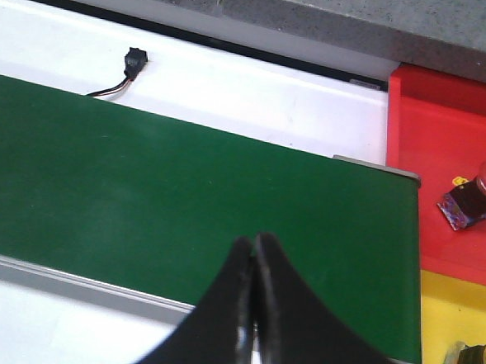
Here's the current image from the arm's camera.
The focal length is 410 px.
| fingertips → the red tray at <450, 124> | 44.4cm |
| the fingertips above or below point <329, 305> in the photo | above |
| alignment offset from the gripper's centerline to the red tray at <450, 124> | 23.1cm to the right, then 6.4cm down |
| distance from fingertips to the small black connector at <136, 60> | 40.4cm |
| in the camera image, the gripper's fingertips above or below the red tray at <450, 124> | below |
